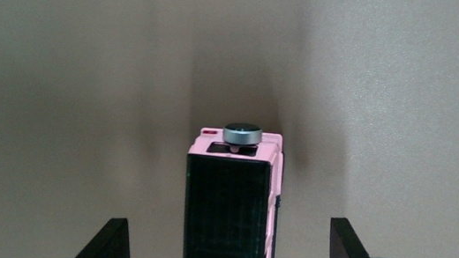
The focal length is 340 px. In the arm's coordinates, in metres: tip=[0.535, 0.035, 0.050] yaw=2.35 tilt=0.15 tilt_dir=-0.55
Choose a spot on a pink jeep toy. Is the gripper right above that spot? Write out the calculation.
Pink jeep toy: at (234, 171)
Going straight down, the gripper lands at: (230, 224)
Gap right in the picture ≈ 0.003 m
Gap up in the picture ≈ 0.029 m
Picture right, in the arm's axes = (cos(yaw), sin(yaw)) = (cos(2.35), sin(2.35)) = (-0.703, 0.711)
Picture up, in the arm's axes = (-sin(yaw), cos(yaw)) = (-0.711, -0.703)
Move = gap right × picture right + gap up × picture up = 0.003 × (-0.703, 0.711) + 0.029 × (-0.711, -0.703) = (-0.023, -0.018) m
Target = tip + move = (0.535, 0.035) + (-0.023, -0.018) = (0.512, 0.017) m
Distance to move = √((-0.023)² + (-0.018)²) = 0.029 m
Lined up (within 0.02 m)? 0.029 ≥ 0.02, so no
